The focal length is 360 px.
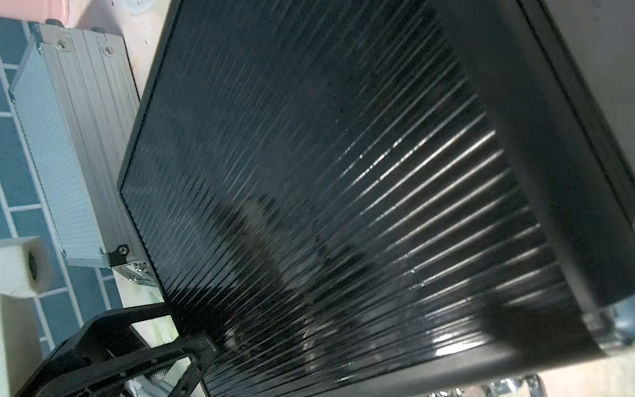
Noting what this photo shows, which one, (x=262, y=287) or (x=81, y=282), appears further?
(x=81, y=282)

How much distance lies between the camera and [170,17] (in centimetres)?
20.7

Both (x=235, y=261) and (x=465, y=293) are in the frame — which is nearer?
(x=465, y=293)

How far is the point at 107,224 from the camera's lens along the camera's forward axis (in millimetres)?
397

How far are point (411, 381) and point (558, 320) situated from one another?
62mm

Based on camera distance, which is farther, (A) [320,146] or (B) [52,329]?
(B) [52,329]

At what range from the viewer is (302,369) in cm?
18.0

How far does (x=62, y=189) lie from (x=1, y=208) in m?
0.229

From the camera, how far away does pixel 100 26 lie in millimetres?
465

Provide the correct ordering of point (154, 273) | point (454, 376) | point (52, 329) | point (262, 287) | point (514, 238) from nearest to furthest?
point (514, 238), point (454, 376), point (262, 287), point (154, 273), point (52, 329)

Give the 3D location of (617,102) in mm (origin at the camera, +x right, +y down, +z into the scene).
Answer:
(108, -33, 116)

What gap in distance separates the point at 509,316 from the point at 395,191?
0.168 feet

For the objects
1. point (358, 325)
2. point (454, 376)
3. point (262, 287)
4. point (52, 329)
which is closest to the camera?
point (454, 376)

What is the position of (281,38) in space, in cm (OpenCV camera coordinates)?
(-1.1, -5.5, 15.0)

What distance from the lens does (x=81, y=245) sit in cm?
45.6

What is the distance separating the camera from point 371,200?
12.8 centimetres

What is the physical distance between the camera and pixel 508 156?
0.087 metres

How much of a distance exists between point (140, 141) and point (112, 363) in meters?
0.129

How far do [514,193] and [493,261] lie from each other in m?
0.019

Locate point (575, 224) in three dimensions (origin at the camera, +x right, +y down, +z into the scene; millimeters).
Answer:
(62, 5, 77)

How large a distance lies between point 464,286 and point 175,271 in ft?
0.737

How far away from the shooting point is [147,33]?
386mm

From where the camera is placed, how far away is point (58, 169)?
1.478 feet
